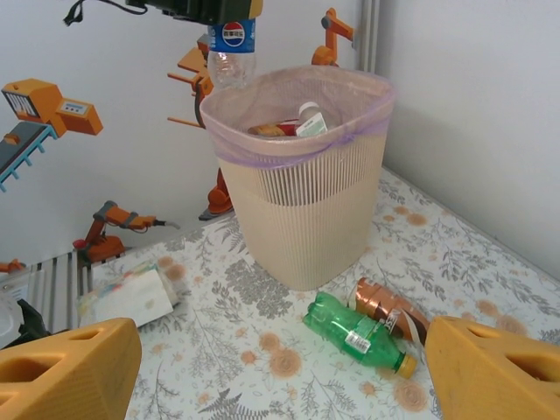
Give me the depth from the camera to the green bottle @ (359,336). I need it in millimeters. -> About 461 mm
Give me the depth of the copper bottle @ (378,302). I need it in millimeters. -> About 500 mm
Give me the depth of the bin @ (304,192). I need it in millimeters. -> About 456 mm
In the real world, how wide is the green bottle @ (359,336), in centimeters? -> About 5.6 cm
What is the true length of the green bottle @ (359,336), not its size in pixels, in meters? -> About 0.159 m
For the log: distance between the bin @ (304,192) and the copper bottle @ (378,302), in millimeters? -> About 198 mm
